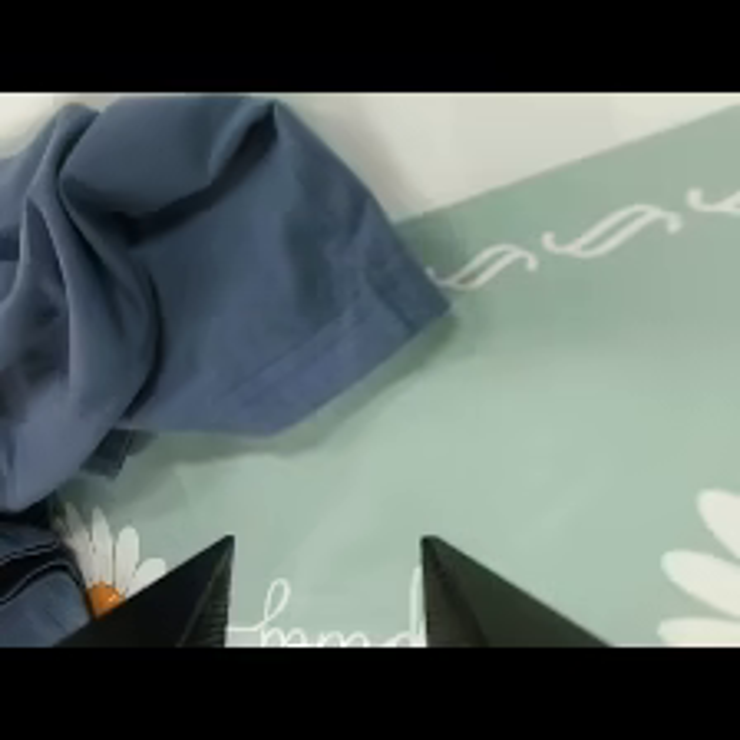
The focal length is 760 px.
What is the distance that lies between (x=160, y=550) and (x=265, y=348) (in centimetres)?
13.3

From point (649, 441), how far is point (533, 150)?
8.5 centimetres

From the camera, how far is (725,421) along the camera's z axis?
19.5cm

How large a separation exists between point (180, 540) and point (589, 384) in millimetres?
200

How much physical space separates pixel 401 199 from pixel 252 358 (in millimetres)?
78

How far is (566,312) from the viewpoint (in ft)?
0.686

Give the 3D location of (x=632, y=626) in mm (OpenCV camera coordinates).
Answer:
(93, 64, 226)

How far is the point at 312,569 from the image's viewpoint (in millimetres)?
297

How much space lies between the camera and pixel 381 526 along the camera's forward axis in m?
0.270

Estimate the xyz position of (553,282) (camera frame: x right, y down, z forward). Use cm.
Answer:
(6.4, -3.6, 20.9)

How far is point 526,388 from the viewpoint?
0.222 meters

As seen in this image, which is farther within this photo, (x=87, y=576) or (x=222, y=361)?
(x=87, y=576)

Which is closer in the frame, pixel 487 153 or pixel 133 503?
pixel 487 153

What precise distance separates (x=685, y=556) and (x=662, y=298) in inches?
2.86

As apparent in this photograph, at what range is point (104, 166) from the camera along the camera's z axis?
263 mm

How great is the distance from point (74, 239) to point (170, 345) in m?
0.051

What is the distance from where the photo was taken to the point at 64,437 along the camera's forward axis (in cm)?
31.8

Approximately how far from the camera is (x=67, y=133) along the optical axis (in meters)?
0.267

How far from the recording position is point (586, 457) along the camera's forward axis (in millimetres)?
219

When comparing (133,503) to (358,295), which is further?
(133,503)

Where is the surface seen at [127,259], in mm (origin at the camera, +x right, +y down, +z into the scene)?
(-73, -57, 284)
